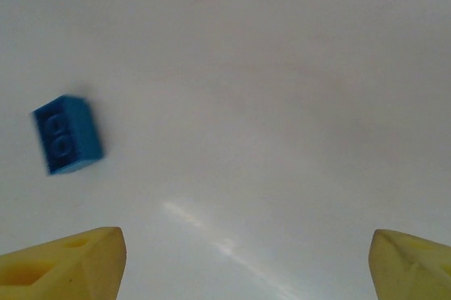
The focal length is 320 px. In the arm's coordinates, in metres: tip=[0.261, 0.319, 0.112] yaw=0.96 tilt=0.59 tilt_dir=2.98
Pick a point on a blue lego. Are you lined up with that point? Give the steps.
Blue lego: at (66, 135)
Where the gripper would land: (293, 197)
Gap right in the picture ≈ -0.151 m
Gap up in the picture ≈ 0.037 m
Picture right, in the arm's axes = (cos(yaw), sin(yaw)) = (cos(0.96), sin(0.96)) = (0.574, 0.819)
Picture up, in the arm's axes = (-sin(yaw), cos(yaw)) = (-0.819, 0.574)
Move = gap right × picture right + gap up × picture up = -0.151 × (0.574, 0.819) + 0.037 × (-0.819, 0.574) = (-0.117, -0.102) m
New position = tip + move = (0.261, 0.319) + (-0.117, -0.102) = (0.144, 0.217) m
Length of the move = √((-0.117)² + (-0.102)²) = 0.155 m
Lined up (within 0.02 m)? 0.155 ≥ 0.02, so no
